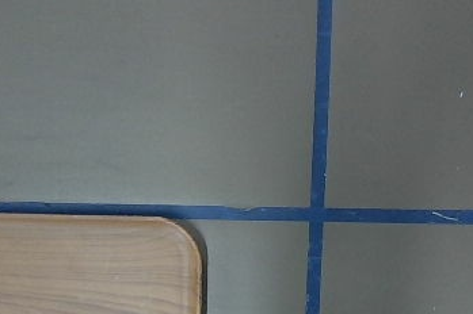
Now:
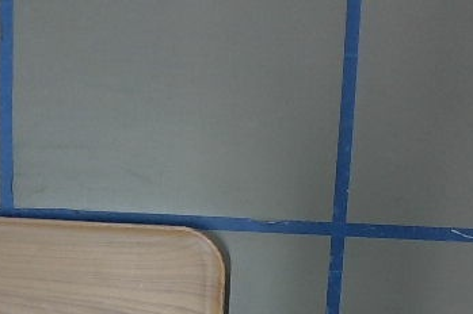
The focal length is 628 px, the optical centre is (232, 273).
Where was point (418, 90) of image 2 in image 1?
[394, 68]
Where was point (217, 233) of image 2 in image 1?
[192, 222]
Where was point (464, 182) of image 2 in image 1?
[444, 162]
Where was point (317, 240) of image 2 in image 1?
[295, 226]
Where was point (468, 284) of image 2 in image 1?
[451, 267]
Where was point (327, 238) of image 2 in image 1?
[305, 224]
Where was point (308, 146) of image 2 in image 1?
[283, 130]
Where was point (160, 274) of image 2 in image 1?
[136, 265]
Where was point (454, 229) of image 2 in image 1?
[435, 211]
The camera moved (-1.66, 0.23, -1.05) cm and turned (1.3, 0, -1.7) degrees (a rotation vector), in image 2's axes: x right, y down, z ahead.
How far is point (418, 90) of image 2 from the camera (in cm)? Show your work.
Match in image 1: (394, 68)
Lens distortion: small
With the camera's turn undone = (394, 68) rotated by (-1.3, 0, 1.7) degrees = (399, 88)
Parallax in x = 399 - 418 = -19 px
Pixels from centre = 399 - 232 = 167 px
Depth = (focal length * move right - pixels from centre * move ahead) / parallax = (628 * (-1.66) - 167 * (-1.05)) / (-19) = (-1042.48 - (-175.35)) / (-19) = -867.13 / (-19) = 45.6 cm
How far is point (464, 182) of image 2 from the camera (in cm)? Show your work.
Match in image 1: (444, 162)
Lens distortion: small
With the camera's turn undone = (444, 162) rotated by (-1.3, 0, 1.7) degrees = (446, 183)
Parallax in x = 446 - 464 = -18 px
Pixels from centre = 446 - 232 = 214 px
Depth = (focal length * move right - pixels from centre * move ahead) / parallax = (628 * (-1.66) - 214 * (-1.05)) / (-18) = (-1042.48 - (-224.7)) / (-18) = -817.78 / (-18) = 45.4 cm
